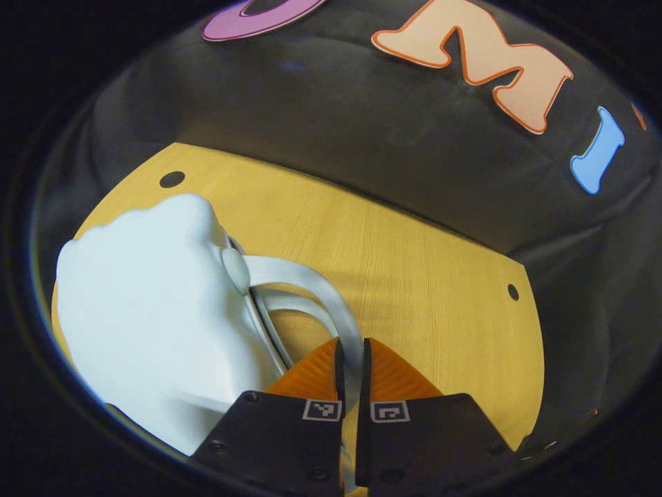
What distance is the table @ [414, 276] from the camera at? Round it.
Relative to the camera, the table @ [414, 276] sits at a depth of 0.35 m.
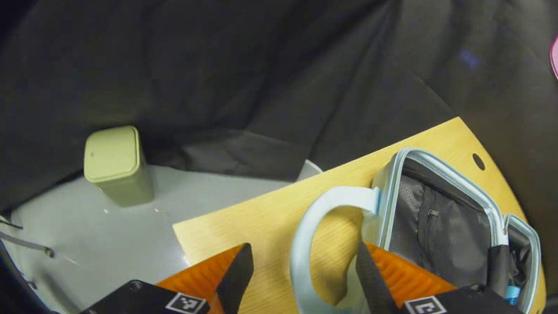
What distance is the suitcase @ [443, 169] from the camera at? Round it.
Relative to the camera, the suitcase @ [443, 169] sits at a depth of 0.21 m.
